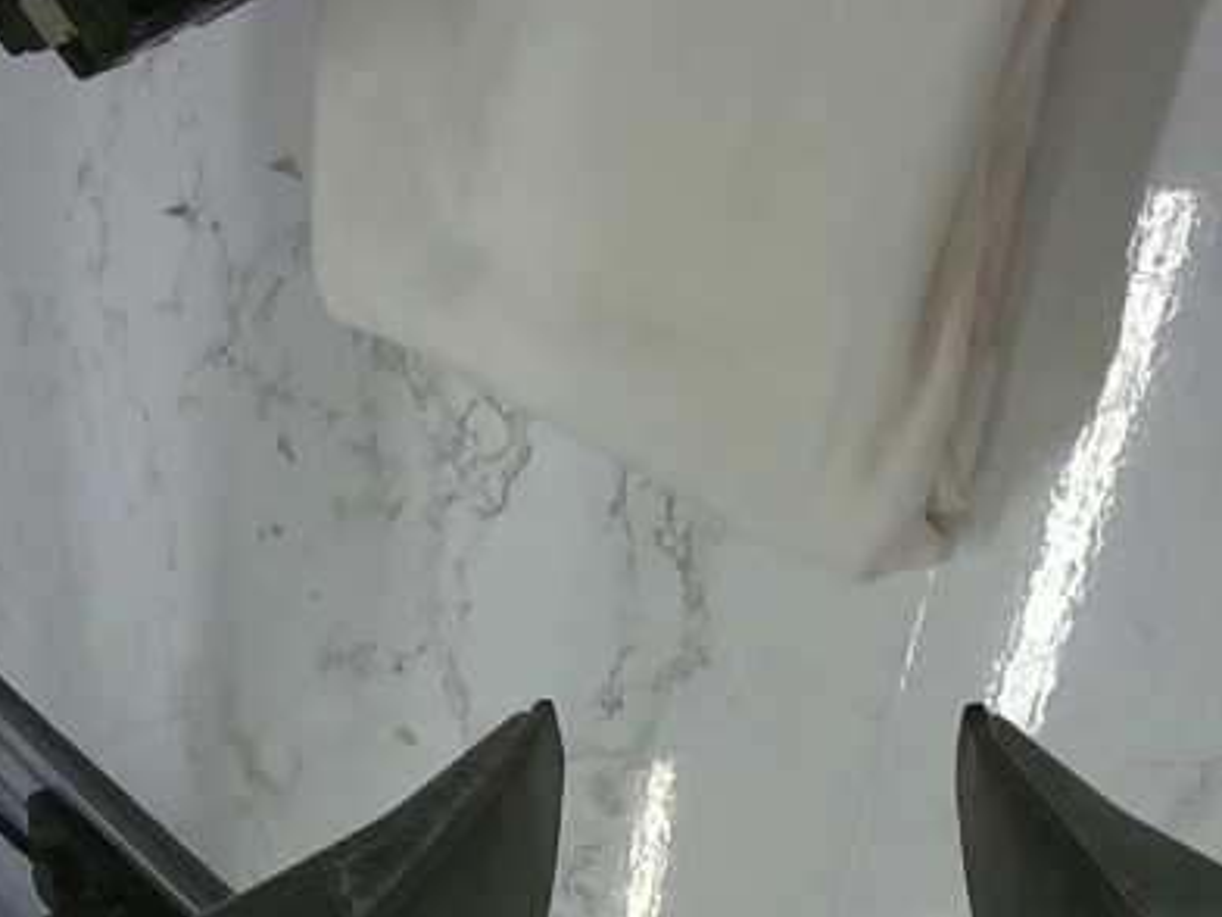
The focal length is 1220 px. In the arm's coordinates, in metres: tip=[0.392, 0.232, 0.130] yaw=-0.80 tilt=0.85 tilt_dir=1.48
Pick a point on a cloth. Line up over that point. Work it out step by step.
Cloth: pixel (684, 88)
Spot straight below the gripper: (1113, 552)
Error right in the image ≈ -0.071 m
Error up in the image ≈ 0.087 m
Image right, in the arm's axes = (cos(yaw), sin(yaw)) = (cos(-0.80), sin(-0.80)) = (0.697, -0.717)
Image up, in the arm's axes = (-sin(yaw), cos(yaw)) = (0.717, 0.697)
Move = error right × image right + error up × image up = -0.071 × (0.697, -0.717) + 0.087 × (0.717, 0.697) = (0.013, 0.112) m
Goal = tip + move = (0.392, 0.232) + (0.013, 0.112) = (0.405, 0.344) m
Distance to move = √(0.013² + 0.112²) = 0.113 m
Lined up before the move (within 0.02 m)? 0.113 ≥ 0.02, so no
